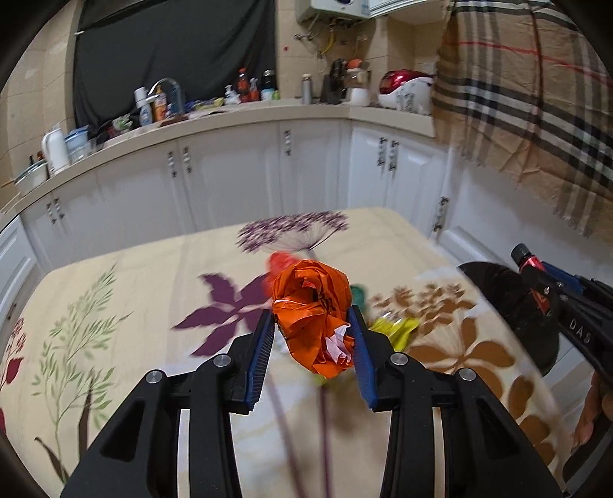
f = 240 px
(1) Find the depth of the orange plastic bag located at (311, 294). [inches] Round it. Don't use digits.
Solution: five inches
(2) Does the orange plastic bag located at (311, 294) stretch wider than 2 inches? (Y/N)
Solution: N
